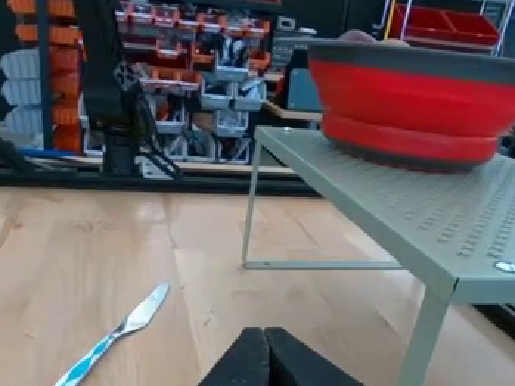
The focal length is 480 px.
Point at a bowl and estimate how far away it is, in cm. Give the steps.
Pixel: (424, 105)
Edge pixels: (426, 169), (440, 50)
Span in the image = √((440 - 426)² + (169 - 50)²) = 120 px
True span ≈ 8.6 cm
Distance from the camera = focal length × true span / span in the image = 480 × 8.6 / 120 = 34.4 cm
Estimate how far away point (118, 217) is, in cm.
63.0
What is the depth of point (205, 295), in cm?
46.5
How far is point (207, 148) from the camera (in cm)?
250.9
